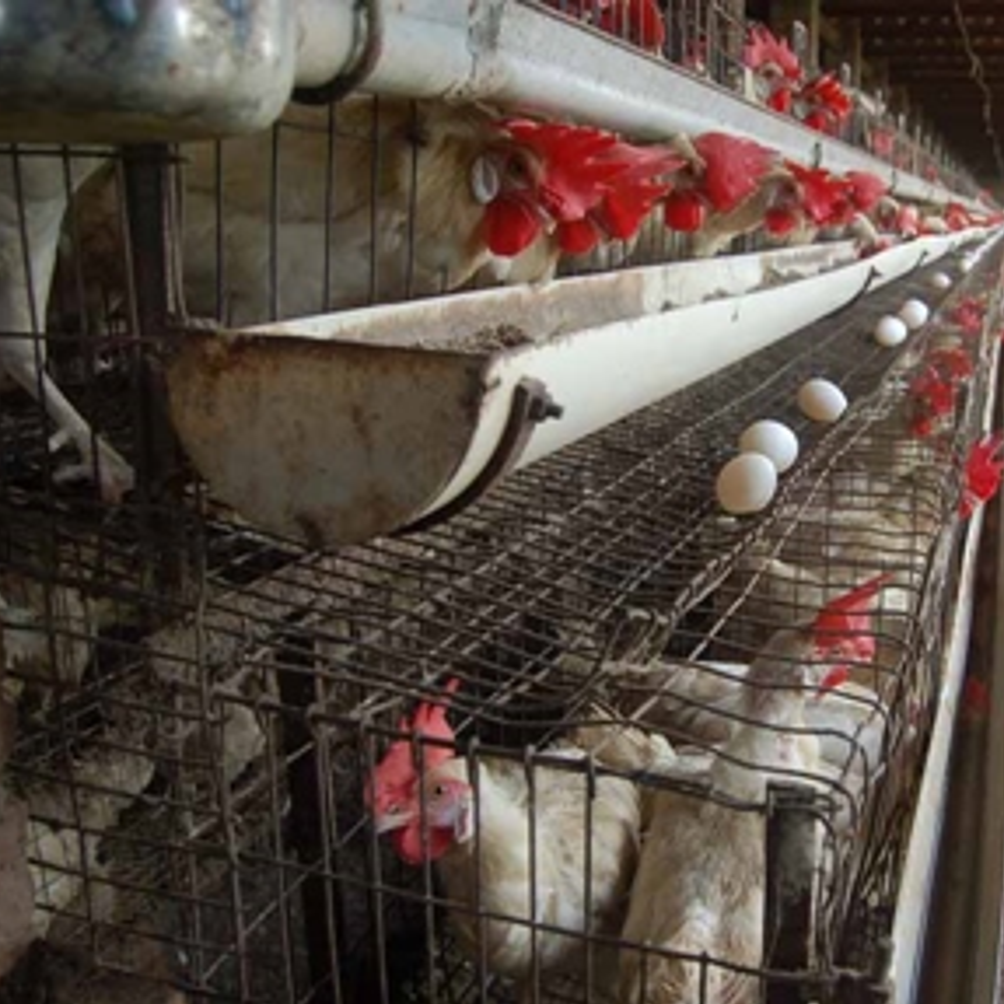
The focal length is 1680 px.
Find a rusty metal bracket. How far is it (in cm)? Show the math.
Pixel: (505, 449)
Endpoints: (411, 533), (547, 393)
Span in pixels = √((547 − 411)² + (533 − 393)²) = 195 px
Actual span ≈ 12.1 cm
Distance from the camera = focal length × actual span ÷ span in pixels = 1680 × 12.1 ÷ 195 = 104.2 cm
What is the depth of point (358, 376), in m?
1.000
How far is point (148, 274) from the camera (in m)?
1.200
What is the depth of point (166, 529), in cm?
126.2
